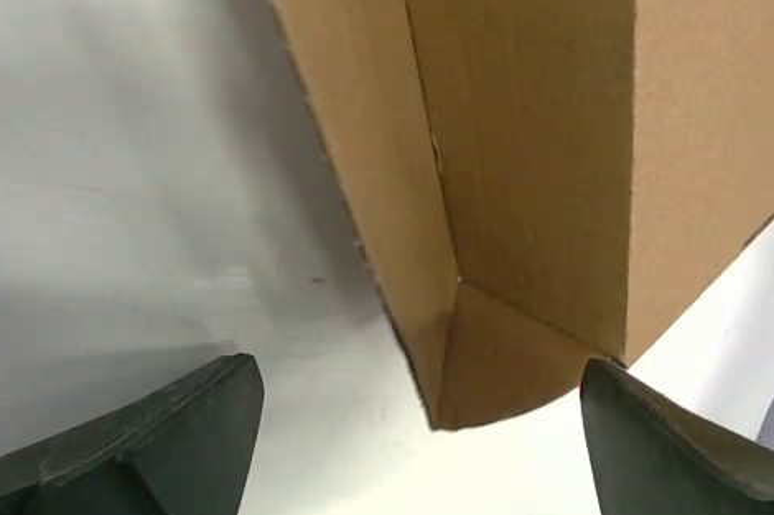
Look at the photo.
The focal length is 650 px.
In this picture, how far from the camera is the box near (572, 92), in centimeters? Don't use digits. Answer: thirteen centimetres
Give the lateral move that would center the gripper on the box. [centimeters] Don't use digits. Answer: right by three centimetres
